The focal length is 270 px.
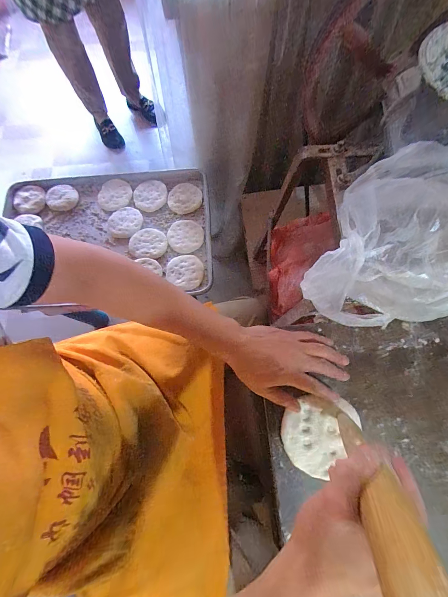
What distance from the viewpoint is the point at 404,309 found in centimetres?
29.0

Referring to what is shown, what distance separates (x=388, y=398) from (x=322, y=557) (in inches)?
9.92

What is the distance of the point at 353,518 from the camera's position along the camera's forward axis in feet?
0.670

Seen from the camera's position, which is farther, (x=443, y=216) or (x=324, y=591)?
(x=443, y=216)

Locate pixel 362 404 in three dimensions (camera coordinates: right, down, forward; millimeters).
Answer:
(199, 152, 387)

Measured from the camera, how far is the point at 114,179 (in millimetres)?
874

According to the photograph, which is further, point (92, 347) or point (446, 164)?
point (92, 347)

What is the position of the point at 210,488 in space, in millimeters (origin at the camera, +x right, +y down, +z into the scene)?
(-26, 356, 503)

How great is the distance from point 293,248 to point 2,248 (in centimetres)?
52.4

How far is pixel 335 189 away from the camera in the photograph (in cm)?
42.9

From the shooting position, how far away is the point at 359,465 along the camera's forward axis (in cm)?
21.9

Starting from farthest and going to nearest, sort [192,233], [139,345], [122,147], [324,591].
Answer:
1. [122,147]
2. [192,233]
3. [139,345]
4. [324,591]

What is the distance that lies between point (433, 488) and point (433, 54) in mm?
505

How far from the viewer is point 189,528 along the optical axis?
463 millimetres

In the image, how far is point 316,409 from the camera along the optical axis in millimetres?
377

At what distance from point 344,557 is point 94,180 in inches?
40.70

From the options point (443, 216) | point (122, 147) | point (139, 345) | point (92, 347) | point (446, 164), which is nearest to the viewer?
point (443, 216)

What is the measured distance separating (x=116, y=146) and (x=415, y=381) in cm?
197.8

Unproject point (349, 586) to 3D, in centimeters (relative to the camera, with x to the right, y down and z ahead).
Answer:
(9.1, 20.9, 19.5)

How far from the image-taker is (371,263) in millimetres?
247

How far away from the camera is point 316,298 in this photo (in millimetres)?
306

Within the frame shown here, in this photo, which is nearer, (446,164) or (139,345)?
(446,164)

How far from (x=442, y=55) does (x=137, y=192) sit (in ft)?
2.545
